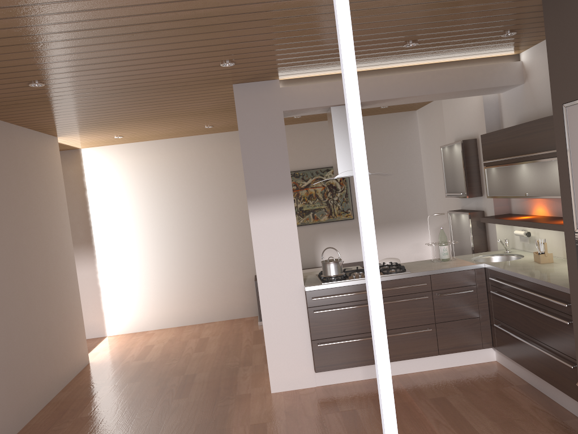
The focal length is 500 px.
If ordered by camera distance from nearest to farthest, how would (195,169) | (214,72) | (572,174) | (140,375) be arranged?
1. (572,174)
2. (214,72)
3. (140,375)
4. (195,169)

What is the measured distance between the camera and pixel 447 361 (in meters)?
4.50

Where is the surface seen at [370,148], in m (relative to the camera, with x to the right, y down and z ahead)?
(1.19, -1.00, 7.34)

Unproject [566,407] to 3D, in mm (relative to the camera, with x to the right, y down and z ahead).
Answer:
(1927, 1317, 3481)

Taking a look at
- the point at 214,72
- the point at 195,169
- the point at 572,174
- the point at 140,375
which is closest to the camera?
the point at 572,174

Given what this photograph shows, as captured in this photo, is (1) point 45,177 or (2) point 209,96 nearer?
(2) point 209,96

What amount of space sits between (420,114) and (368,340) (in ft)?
13.1

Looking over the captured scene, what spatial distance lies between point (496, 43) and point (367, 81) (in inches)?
41.6

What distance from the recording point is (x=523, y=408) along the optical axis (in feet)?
11.7

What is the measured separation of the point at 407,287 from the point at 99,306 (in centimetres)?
476

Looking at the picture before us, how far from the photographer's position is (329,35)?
3254 mm

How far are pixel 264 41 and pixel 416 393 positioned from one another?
115 inches

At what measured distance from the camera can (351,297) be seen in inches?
171

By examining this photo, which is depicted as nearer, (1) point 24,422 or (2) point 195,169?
(1) point 24,422

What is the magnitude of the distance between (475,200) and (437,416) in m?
2.57

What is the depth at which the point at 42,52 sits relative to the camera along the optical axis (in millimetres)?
2909

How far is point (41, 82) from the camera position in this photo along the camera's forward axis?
352cm

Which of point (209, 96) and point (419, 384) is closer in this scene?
point (419, 384)

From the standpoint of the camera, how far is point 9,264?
4.44m

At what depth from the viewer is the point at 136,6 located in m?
2.42

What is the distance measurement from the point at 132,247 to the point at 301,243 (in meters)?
2.42

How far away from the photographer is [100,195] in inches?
281

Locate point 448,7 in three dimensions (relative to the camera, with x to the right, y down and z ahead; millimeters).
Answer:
(945, -1242, 2972)
